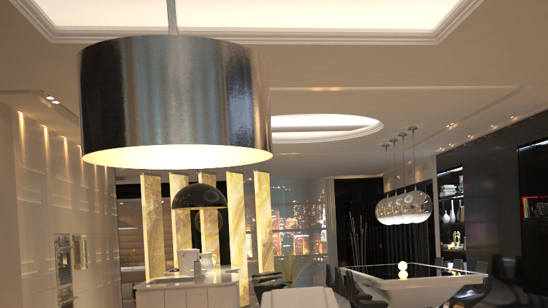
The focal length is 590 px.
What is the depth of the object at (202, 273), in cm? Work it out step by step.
Edges: (187, 273), (208, 273)
Actual size ≈ 26.3 cm
Apparent size = 208 − 187 = 21 px
Distance from the camera = focal length × actual size / apparent size = 590 × 26.3 / 21 = 738.9 cm
